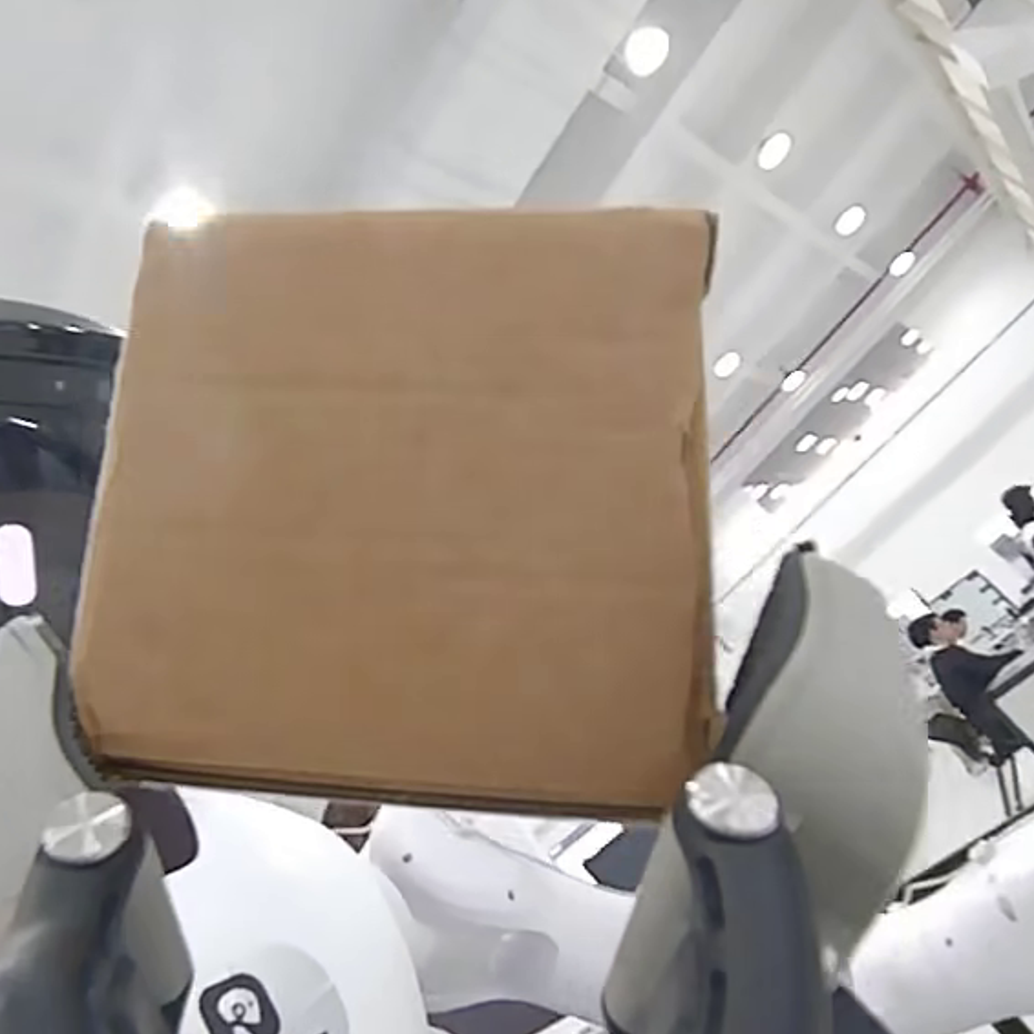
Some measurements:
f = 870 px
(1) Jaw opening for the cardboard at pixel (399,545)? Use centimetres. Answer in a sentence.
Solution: From the image, the width of the cardboard at pixel (399,545) is estimated at 7.9 centimetres.
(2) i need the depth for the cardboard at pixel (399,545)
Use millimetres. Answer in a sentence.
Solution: The cardboard at pixel (399,545) sits 111 millimetres from the camera.
